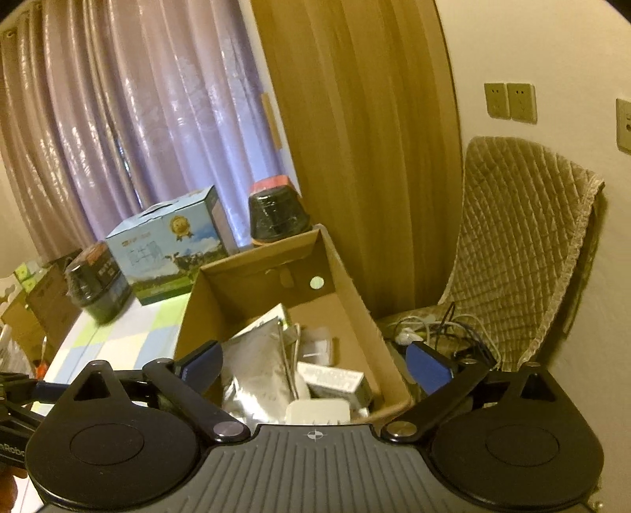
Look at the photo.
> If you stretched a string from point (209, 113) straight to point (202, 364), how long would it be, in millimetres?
approx. 1479 millimetres
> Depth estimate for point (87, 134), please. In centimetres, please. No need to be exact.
approx. 112 centimetres
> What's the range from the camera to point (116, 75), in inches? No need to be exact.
approx. 40 inches
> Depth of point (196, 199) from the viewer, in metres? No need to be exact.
approx. 0.56 metres
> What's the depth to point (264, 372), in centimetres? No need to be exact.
approx. 30 centimetres
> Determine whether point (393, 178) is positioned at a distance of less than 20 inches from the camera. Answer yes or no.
no
